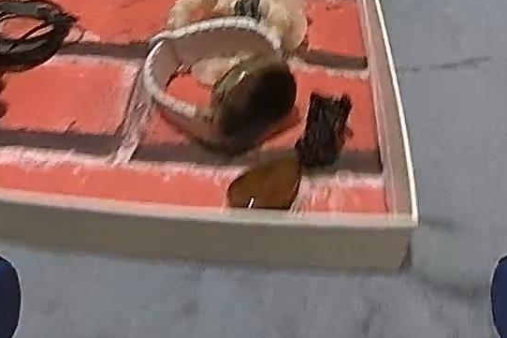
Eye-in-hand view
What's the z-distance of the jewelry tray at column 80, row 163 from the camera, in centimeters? 26.0 cm or so.
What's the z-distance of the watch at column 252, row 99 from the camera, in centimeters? 25.2 cm or so.
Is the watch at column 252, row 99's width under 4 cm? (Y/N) N
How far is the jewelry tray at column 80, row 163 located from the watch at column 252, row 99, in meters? Estimated: 0.085 m.
